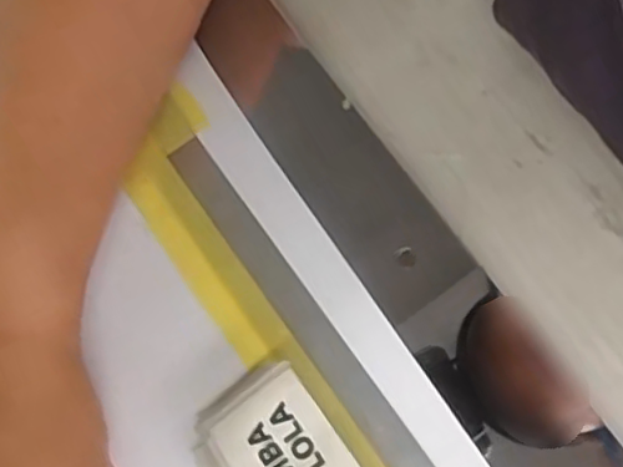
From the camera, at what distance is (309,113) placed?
0.497 metres

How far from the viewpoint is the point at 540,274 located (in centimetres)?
33.2

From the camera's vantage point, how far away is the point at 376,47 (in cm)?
37.1

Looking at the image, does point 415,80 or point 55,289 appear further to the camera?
point 415,80

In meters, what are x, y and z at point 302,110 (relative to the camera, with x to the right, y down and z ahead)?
(-0.004, -0.075, 0.494)

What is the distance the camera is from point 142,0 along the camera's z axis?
30.2 cm

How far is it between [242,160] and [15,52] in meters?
0.100

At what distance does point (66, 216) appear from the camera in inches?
11.72

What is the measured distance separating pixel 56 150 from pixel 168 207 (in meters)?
0.062

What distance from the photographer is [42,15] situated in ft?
0.983

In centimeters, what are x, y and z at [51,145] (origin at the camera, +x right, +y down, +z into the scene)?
(-9.3, -3.1, 29.4)

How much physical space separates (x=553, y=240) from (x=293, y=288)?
0.116 m

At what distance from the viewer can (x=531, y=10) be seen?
27.4 cm

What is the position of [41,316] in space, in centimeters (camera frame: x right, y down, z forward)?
(-9.8, 3.2, 29.1)

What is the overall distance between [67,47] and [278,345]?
138 mm

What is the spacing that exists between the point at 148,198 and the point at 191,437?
0.105 m

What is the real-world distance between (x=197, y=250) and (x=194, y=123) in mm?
59

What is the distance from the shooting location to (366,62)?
36.9 centimetres

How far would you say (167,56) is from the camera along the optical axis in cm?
32.5
